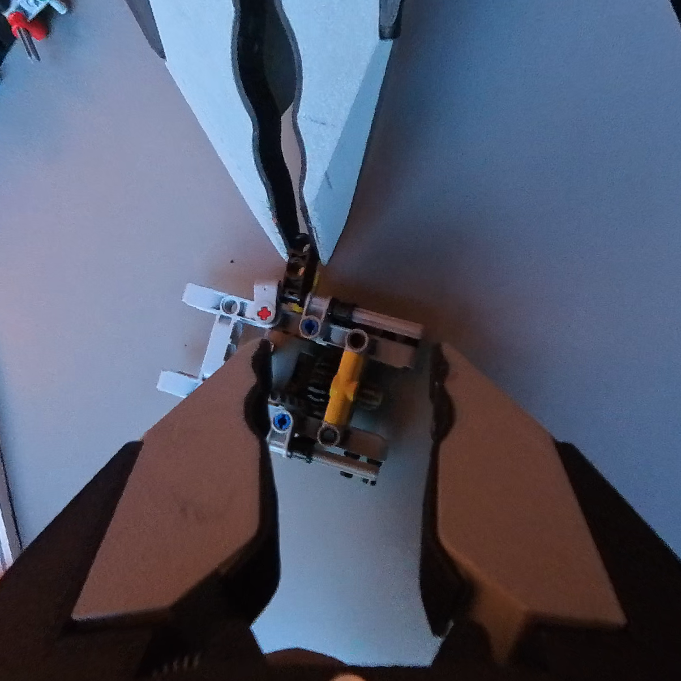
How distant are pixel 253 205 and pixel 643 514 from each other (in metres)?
0.16

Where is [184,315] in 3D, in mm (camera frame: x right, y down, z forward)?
(-64, -9, 194)

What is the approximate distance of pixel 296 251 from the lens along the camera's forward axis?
15.8 centimetres

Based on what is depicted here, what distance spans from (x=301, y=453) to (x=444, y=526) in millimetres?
80

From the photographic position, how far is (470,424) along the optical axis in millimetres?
95

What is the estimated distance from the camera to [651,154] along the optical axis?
0.498ft

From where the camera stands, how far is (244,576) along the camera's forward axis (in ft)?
0.22

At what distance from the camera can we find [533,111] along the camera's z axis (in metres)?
0.17

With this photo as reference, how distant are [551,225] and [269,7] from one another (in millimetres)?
111

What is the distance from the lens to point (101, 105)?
221 millimetres

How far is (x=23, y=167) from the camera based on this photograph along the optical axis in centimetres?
22.9

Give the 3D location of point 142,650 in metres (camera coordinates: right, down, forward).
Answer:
(-0.025, 0.040, 0.055)

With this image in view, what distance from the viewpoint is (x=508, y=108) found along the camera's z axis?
0.17 m

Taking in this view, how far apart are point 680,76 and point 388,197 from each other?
9.9cm

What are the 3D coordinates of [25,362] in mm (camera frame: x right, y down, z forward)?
(-144, 12, 214)

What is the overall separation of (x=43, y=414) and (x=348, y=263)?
0.15 metres

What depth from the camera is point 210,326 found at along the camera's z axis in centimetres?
19.0
